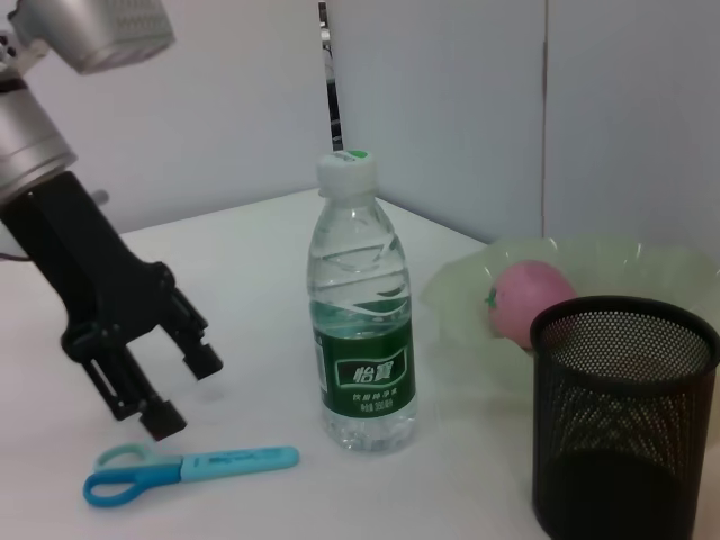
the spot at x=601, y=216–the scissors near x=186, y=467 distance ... 37.9cm.
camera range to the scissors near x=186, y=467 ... 40.2cm.
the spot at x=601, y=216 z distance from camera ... 56.8cm.
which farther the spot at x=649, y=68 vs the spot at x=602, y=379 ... The spot at x=649, y=68.
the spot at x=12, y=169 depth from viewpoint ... 33.9cm.
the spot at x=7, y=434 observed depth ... 46.3cm.
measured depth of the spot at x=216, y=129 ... 86.0cm.
